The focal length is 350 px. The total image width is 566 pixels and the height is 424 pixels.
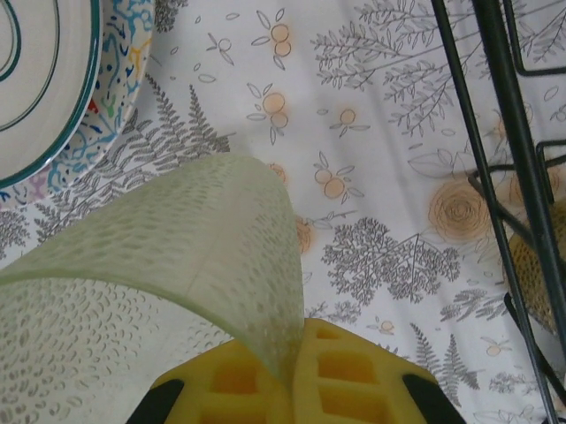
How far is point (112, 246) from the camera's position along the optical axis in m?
0.065

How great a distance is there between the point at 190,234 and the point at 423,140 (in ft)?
0.537

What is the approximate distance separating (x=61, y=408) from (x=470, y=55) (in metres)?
0.231

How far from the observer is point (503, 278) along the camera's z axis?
8.48 inches

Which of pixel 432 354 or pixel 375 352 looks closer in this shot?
pixel 375 352

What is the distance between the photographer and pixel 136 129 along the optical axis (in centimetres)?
21.0

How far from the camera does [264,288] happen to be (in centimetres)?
7.8

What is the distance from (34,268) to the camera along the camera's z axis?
0.060 meters

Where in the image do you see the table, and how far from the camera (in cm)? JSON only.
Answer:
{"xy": [381, 176], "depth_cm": 20.5}

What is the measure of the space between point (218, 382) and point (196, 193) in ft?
0.155

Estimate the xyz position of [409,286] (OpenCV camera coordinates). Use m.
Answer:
(0.080, 0.048, 0.223)

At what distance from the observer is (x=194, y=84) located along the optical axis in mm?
200

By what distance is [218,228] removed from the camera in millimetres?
82

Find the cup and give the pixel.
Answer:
(150,291)

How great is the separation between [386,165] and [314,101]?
5.6cm

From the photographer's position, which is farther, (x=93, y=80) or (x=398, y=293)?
(x=398, y=293)

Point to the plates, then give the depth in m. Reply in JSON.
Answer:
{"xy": [45, 79], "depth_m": 0.182}

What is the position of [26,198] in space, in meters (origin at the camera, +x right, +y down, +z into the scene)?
(-0.155, -0.009, 0.204)

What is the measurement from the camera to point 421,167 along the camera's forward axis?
20.1 cm

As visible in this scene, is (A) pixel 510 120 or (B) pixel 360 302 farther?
(B) pixel 360 302
